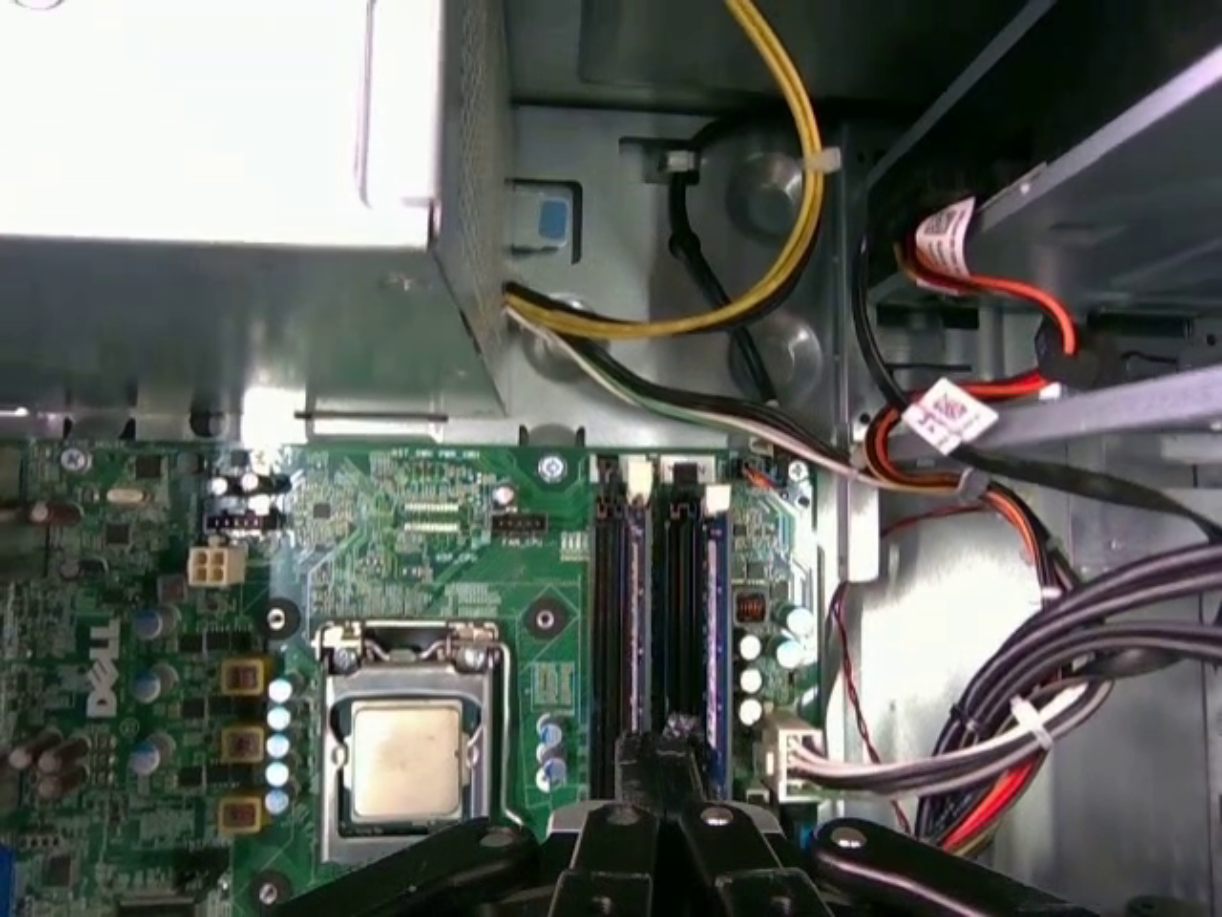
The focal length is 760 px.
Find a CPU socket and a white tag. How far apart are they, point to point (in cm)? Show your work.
CPU socket: at (413, 692), depth ≈ 20.8 cm
White tag: at (944, 230), depth ≈ 17.2 cm
Difference across the image ≈ 17.5 cm
Depth difference = 20.8 - 17.2 = 3.6 cm
Straight-line distance = √(difference across the image² + depth difference²) = √(17.5² + 3.6²) = 17.9 cm
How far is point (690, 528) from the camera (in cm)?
20.9
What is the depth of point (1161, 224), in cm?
16.7
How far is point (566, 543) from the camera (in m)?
0.219
